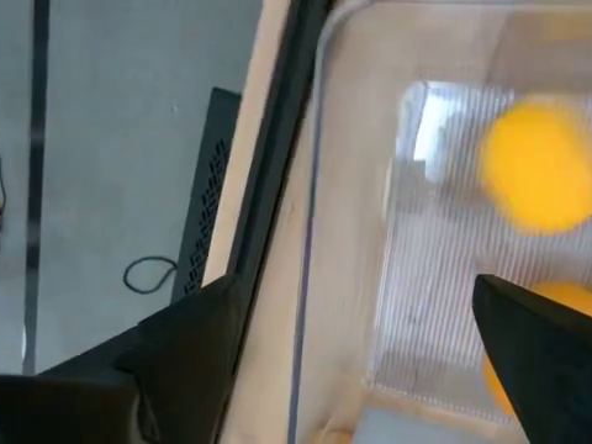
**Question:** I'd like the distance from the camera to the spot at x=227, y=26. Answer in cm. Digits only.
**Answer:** 117.9

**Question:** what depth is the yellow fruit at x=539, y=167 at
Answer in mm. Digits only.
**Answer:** 172

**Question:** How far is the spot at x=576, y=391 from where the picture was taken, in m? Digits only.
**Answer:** 0.066

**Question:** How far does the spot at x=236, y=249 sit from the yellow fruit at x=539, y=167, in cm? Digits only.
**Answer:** 18.8

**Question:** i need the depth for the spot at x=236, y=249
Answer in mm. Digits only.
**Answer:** 277

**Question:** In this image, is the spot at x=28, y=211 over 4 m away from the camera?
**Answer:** No.

